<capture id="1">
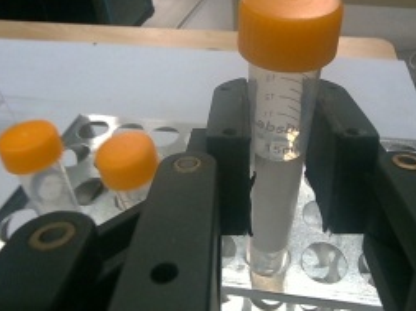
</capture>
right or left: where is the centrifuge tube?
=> Right.
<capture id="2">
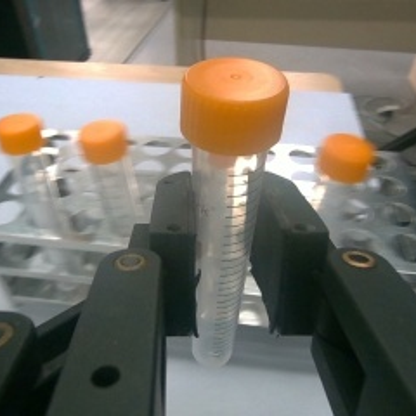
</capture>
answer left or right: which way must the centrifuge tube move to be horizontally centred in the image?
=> Right.
